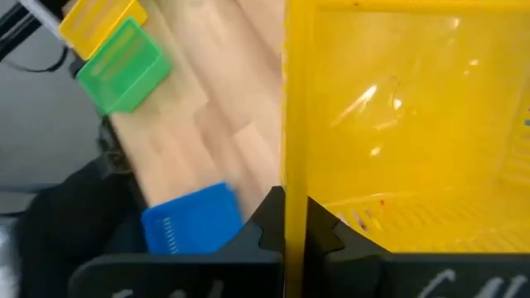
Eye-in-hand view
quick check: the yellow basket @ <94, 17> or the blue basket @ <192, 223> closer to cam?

The blue basket

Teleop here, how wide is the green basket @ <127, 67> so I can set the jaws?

16.3 centimetres

